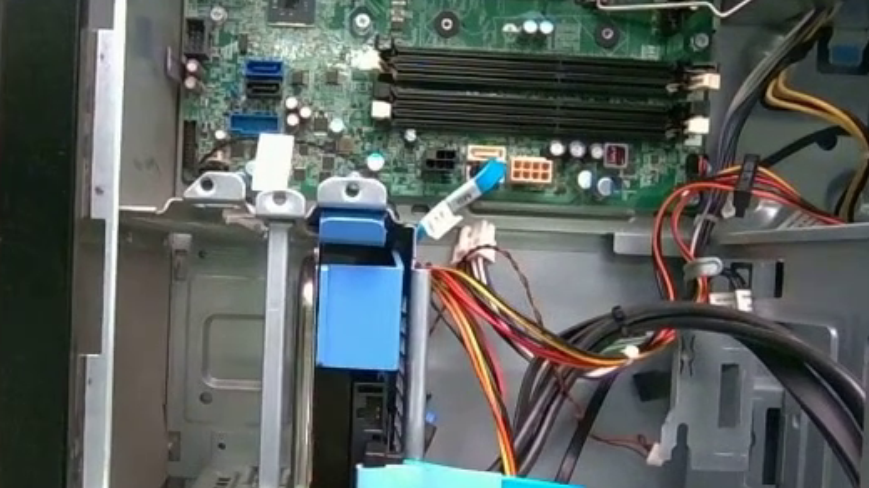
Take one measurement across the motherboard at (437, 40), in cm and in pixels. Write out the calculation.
Real size ≈ 24.5 cm
Endpoints: (184, 40), (709, 40)
Size in pixels = 709 − 184 = 525 px
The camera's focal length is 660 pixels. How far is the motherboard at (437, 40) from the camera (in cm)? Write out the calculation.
Distance = focal length × real size / size in pixels = 660 × 24.5 / 525 = 30.8 cm
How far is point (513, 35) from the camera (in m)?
0.308
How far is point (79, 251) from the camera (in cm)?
15.4
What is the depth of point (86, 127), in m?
0.153
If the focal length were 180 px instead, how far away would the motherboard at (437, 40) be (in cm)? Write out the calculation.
Distance = focal length × real size / size in pixels = 180 × 24.5 / 525 = 8.4 cm
